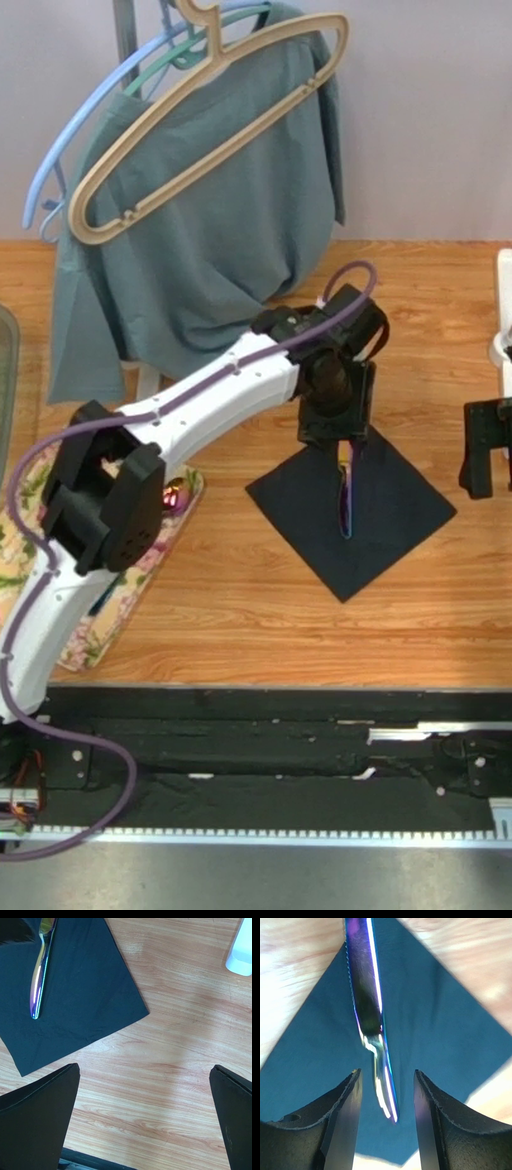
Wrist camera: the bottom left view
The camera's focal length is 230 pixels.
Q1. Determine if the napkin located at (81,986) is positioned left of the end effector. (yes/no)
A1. yes

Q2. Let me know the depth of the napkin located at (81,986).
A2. approximately 28.0 centimeters

